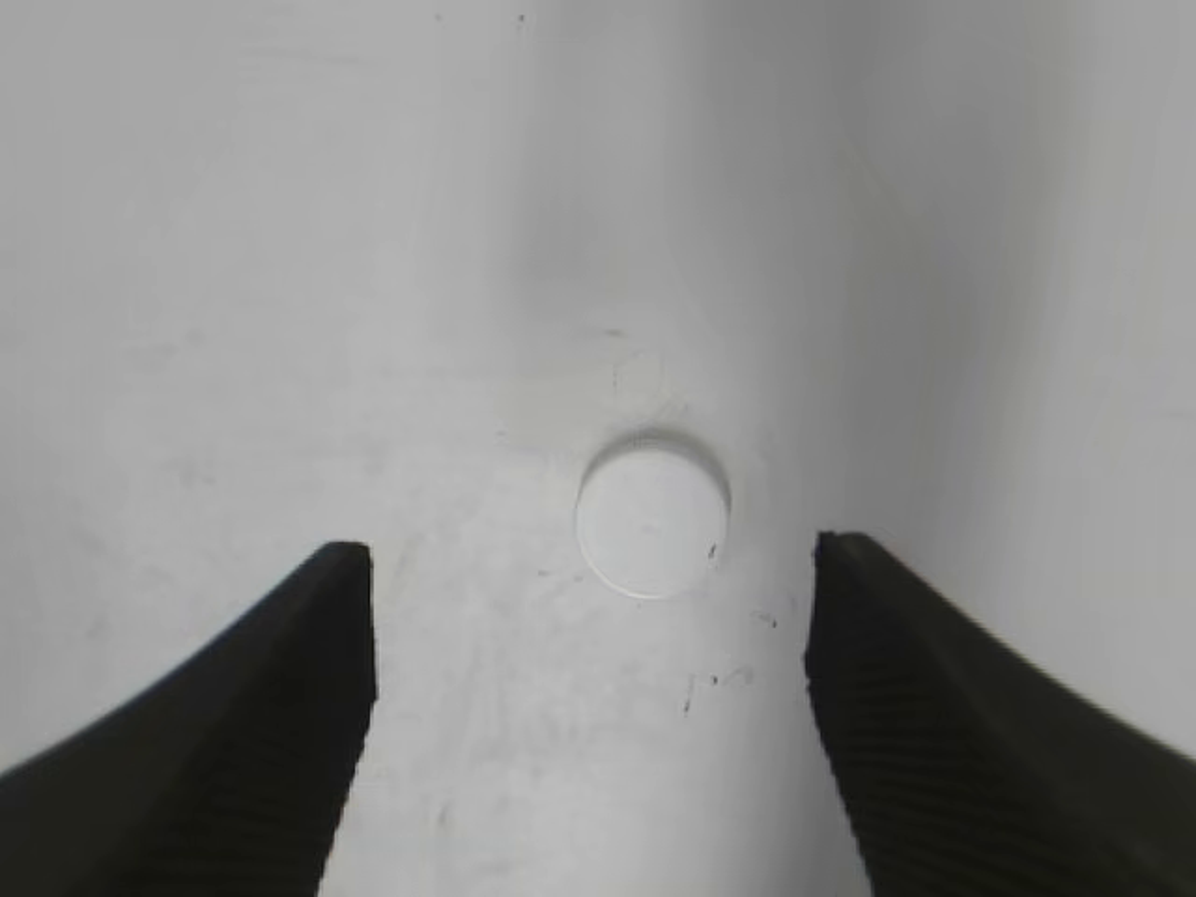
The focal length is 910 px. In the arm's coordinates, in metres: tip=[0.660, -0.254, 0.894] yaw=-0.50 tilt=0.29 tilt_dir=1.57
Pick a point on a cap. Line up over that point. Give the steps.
Cap: pixel (653, 518)
Spot straight below the gripper: (646, 449)
Gap right in the picture: about 0.002 m
Gap up in the picture: about -0.017 m
Picture right, in the arm's axes = (cos(yaw), sin(yaw)) = (cos(-0.50), sin(-0.50)) = (0.878, -0.479)
Picture up, in the arm's axes = (-sin(yaw), cos(yaw)) = (0.479, 0.878)
Move = gap right * picture right + gap up * picture up = 0.002 * (0.878, -0.479) + (-0.017) * (0.479, 0.878) = (-0.006, -0.016) m
Goal = tip + move = (0.660, -0.254) + (-0.006, -0.016) = (0.654, -0.270) m
Length of the move = sqrt((-0.006)^2 + (-0.016)^2) = 0.017 m
Lined up already (within 0.02 m)? 0.017 < 0.02, so yes
